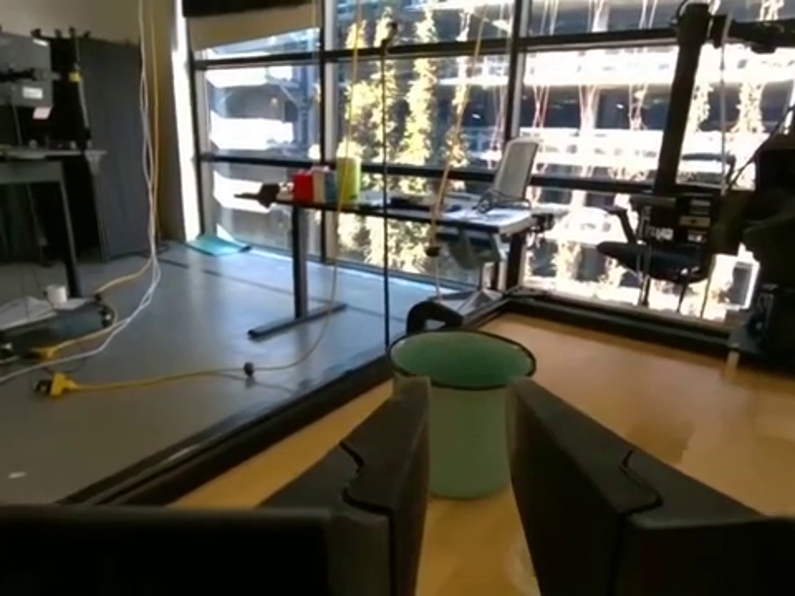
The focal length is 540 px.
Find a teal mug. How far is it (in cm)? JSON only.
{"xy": [467, 361], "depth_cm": 44.7}
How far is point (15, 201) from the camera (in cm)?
351.0
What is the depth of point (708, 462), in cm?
44.8
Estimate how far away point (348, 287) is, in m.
3.99
